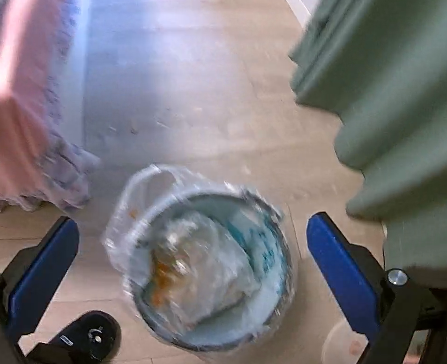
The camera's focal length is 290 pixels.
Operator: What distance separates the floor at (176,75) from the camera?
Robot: 83.7 centimeters
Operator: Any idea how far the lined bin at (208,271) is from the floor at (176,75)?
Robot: 64.8 centimeters
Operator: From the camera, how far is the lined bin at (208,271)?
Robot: 40.0 centimeters
